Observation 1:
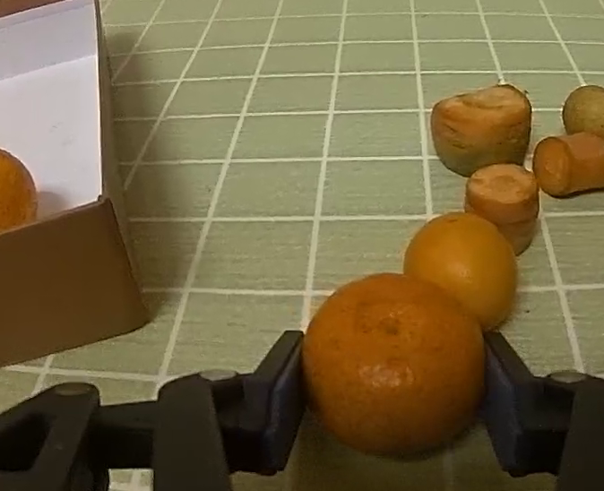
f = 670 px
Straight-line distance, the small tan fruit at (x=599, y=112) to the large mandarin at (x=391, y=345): 14 cm.
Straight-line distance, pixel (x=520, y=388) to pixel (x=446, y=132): 13 cm.
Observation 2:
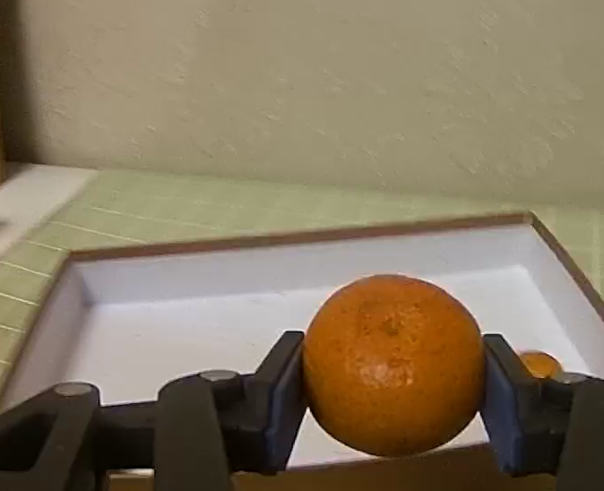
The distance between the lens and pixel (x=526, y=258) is 46 cm.
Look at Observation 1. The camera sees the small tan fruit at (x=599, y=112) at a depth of 22 cm.
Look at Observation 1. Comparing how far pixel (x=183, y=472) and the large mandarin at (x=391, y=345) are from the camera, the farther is the large mandarin at (x=391, y=345).
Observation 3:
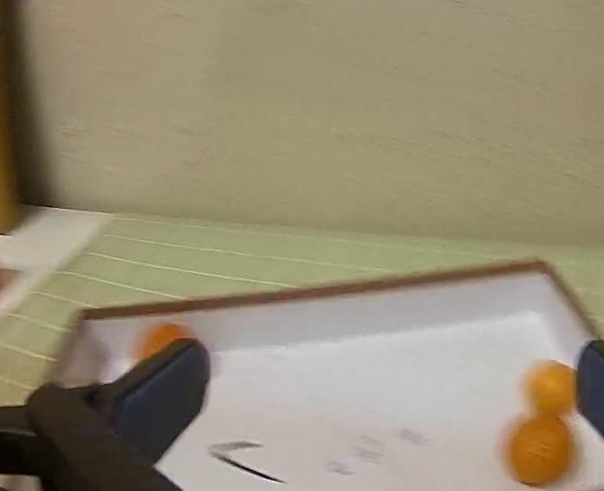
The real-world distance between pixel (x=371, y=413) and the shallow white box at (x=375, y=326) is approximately 8 cm.
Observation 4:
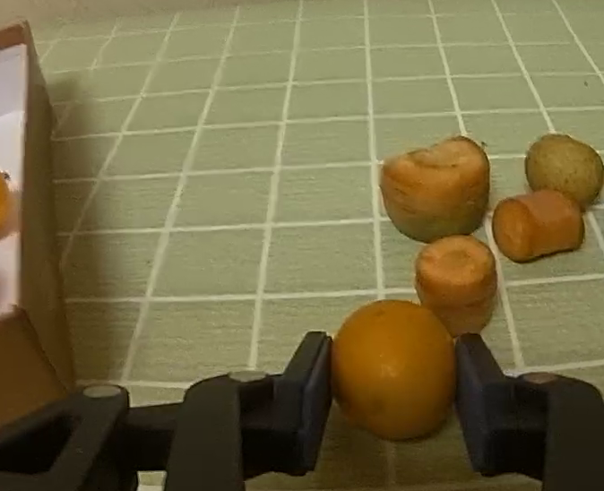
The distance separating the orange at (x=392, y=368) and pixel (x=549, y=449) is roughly 5 cm.
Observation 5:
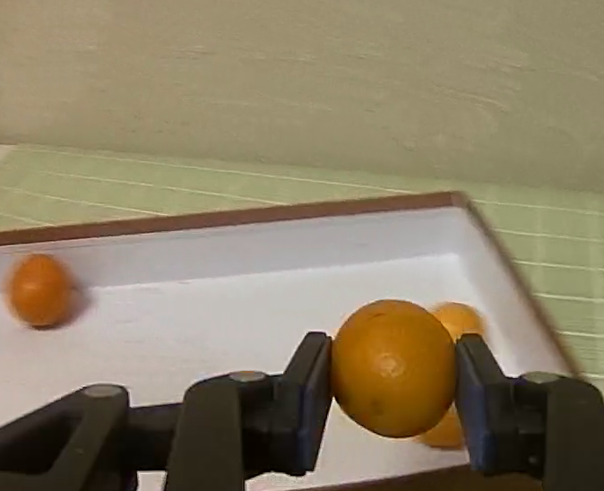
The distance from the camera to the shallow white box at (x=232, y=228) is 41 cm.
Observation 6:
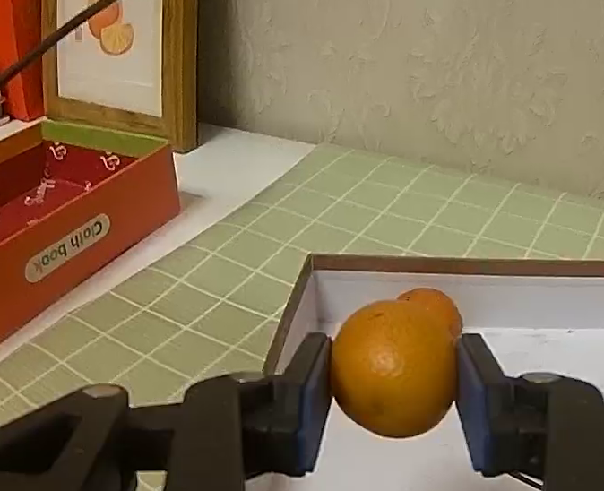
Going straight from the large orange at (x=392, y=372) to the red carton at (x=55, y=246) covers 34 cm.
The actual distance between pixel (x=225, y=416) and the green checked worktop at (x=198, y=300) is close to 33 cm.
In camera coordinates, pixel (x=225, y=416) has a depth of 9 cm.
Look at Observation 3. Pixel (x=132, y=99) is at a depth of 67 cm.
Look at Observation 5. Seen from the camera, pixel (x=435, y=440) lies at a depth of 28 cm.
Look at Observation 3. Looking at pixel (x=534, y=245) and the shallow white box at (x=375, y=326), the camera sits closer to the shallow white box at (x=375, y=326).
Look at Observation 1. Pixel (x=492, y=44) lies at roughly 31 cm from the camera.
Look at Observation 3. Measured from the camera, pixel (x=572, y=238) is 56 cm away.
